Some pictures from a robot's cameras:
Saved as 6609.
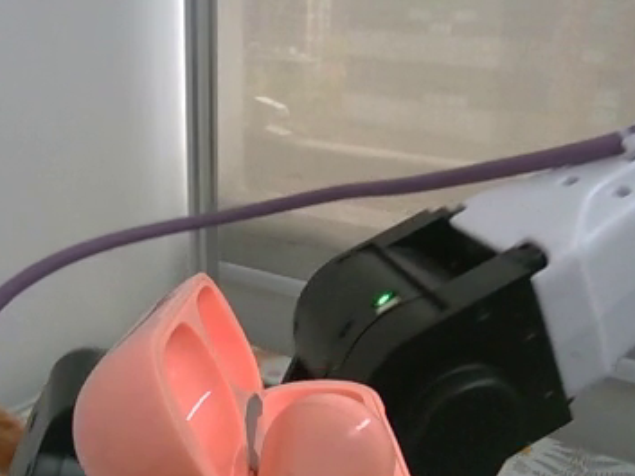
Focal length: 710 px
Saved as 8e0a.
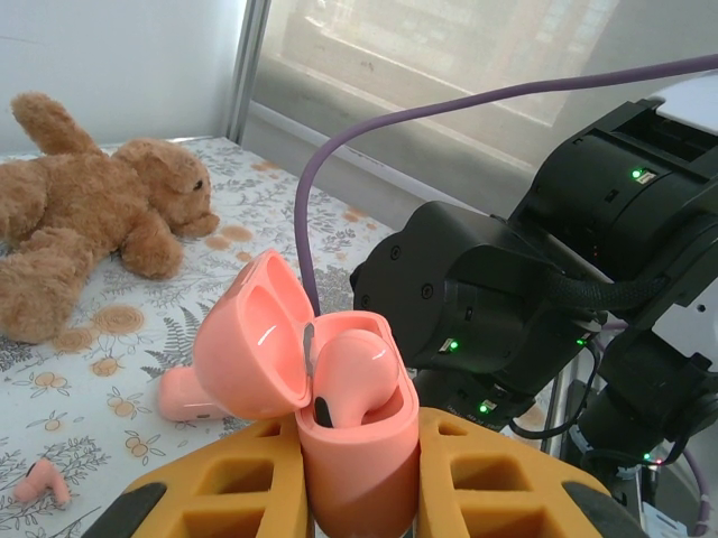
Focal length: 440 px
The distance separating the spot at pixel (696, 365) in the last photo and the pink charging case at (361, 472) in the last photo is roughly 38.0 cm.
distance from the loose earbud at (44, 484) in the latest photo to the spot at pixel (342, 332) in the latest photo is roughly 27.4 cm
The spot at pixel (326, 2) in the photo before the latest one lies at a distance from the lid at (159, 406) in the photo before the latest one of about 89.1 cm.
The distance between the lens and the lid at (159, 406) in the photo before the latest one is 6.7 cm.
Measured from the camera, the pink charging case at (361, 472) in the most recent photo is 6.8 cm away.
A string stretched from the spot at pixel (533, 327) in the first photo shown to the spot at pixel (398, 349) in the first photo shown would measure 4.1 cm.
